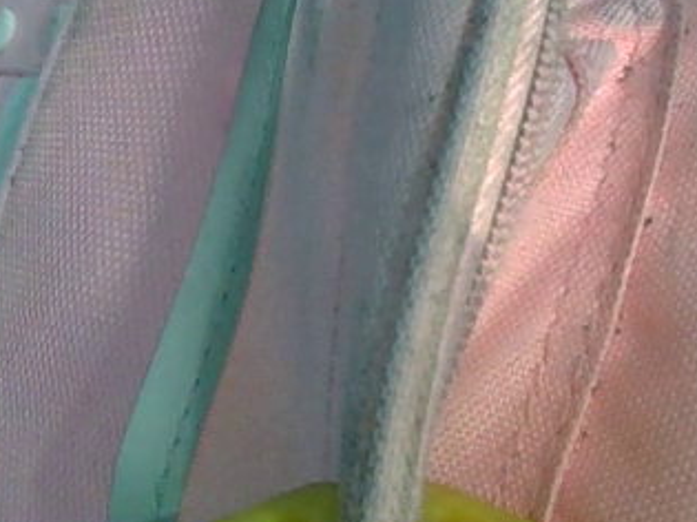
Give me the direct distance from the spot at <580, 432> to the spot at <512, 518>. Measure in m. About 0.020 meters
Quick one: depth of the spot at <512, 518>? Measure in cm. About 8.2 centimeters
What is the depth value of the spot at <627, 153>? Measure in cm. About 10.4 centimeters
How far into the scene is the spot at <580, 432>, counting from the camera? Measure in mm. About 97 millimeters
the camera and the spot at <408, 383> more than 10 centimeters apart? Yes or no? No
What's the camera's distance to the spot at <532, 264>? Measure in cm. About 9.8 centimeters
